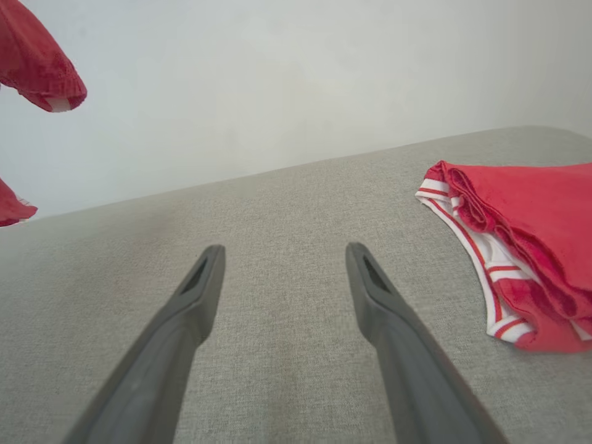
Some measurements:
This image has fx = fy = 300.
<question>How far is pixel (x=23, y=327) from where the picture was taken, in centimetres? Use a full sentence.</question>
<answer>Pixel (x=23, y=327) sits 24.4 cm from the camera.</answer>
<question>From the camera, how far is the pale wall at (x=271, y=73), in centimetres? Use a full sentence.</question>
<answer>The pale wall at (x=271, y=73) lies at roughly 54.8 cm from the camera.</answer>
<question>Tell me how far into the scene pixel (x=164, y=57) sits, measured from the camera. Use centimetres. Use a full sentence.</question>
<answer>Pixel (x=164, y=57) appears at a camera distance of 53.4 cm.</answer>
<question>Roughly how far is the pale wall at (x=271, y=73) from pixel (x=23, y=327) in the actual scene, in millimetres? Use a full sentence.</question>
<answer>In the real scene, the pale wall at (x=271, y=73) and pixel (x=23, y=327) are separated by 501 mm, point to point.</answer>
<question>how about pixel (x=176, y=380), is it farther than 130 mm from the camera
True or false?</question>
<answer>false</answer>
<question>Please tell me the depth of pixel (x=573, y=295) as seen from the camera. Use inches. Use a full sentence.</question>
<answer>The distance from the camera to pixel (x=573, y=295) is 5.8 in.</answer>
